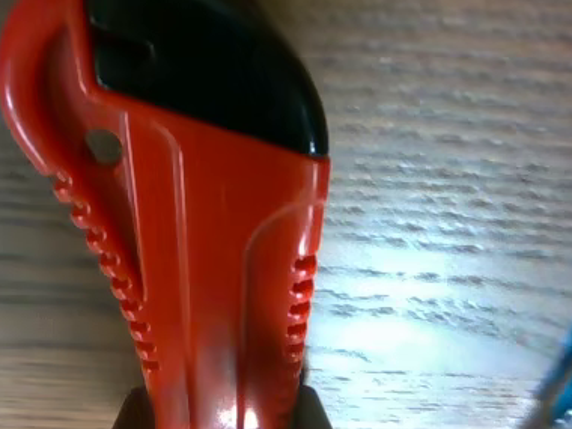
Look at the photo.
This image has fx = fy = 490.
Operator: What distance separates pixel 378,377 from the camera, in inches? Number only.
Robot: 3.9
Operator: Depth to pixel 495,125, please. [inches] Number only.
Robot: 3.0
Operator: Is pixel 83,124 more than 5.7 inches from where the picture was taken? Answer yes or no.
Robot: No
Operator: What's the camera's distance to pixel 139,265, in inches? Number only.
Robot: 2.6
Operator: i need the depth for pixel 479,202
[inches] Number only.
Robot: 3.2
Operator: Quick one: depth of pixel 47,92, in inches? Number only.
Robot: 2.3
